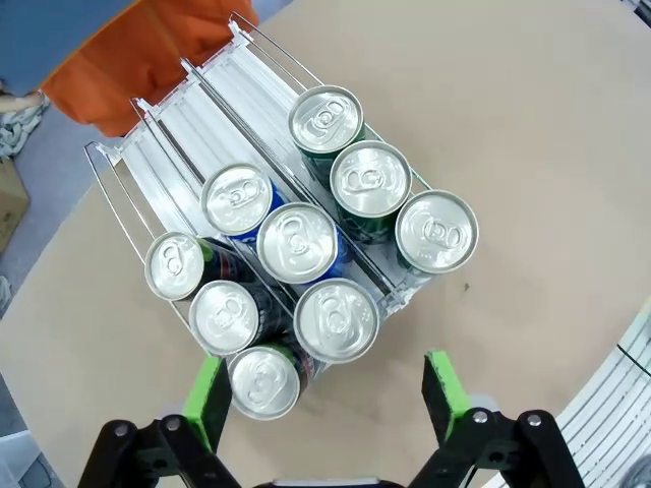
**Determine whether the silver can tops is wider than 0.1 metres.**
no

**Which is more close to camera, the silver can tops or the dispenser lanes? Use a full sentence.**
Comparing how far the silver can tops and the dispenser lanes are from the camera, the nearer is the silver can tops.

